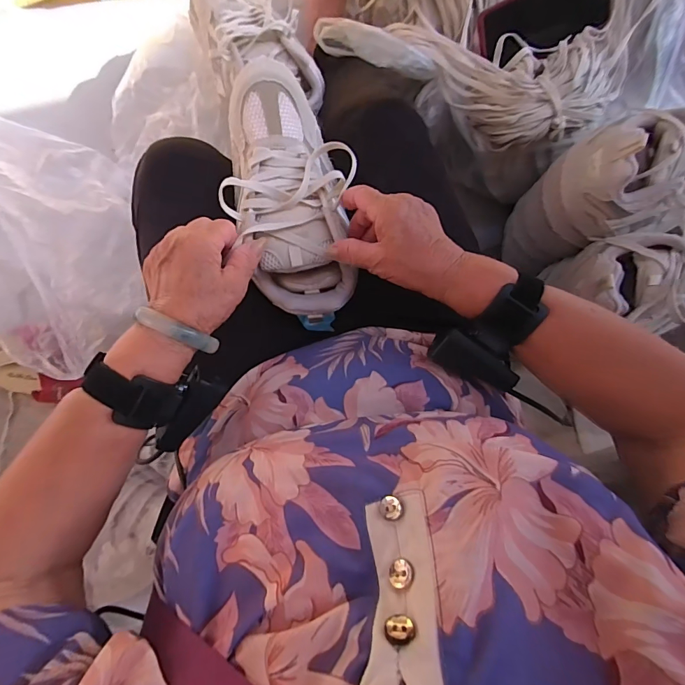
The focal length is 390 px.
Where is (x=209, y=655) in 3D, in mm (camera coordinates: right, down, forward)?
(-62, 147, 184)

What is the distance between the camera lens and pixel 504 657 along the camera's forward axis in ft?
0.520

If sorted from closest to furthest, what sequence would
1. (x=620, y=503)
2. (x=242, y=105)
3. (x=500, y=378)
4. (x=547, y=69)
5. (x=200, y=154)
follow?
(x=620, y=503), (x=500, y=378), (x=242, y=105), (x=200, y=154), (x=547, y=69)

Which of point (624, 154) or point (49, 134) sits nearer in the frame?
point (624, 154)

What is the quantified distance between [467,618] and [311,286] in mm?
308

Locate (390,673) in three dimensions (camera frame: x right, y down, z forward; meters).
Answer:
(0.018, 0.127, 0.151)

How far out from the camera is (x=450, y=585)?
0.555 feet

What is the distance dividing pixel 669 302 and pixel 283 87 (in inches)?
17.91

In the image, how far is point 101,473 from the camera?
0.260 meters

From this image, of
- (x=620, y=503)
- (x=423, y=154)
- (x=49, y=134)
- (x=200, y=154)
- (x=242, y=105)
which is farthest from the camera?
(x=49, y=134)

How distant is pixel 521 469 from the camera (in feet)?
0.681

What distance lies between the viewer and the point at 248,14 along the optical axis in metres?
0.509

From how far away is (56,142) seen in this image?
27.52 inches

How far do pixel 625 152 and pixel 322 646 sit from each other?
516mm

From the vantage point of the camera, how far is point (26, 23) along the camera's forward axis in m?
0.681

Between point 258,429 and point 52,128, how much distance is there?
2.470 ft

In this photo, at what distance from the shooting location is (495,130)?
1.739 ft

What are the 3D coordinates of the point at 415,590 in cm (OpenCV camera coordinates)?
(3.3, 11.2, 17.6)

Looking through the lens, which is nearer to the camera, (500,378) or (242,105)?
(500,378)

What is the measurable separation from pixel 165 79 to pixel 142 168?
32.4 centimetres

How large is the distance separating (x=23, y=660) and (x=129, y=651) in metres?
0.061

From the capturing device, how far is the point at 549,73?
50.5cm

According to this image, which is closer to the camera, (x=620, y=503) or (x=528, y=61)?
(x=620, y=503)
